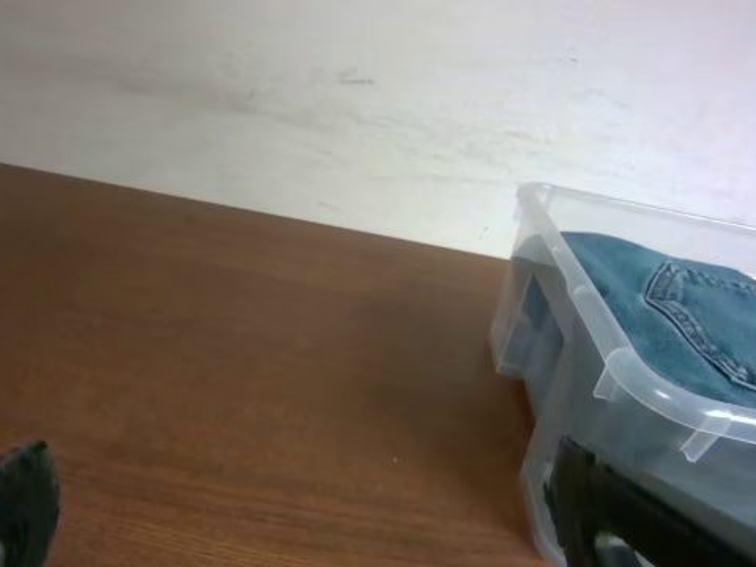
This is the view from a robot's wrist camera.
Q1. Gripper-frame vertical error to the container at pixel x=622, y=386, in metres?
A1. 0.058 down

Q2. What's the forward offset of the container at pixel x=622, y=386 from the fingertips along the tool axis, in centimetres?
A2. 10.0

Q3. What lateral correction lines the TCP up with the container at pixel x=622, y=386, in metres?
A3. 0.130 right

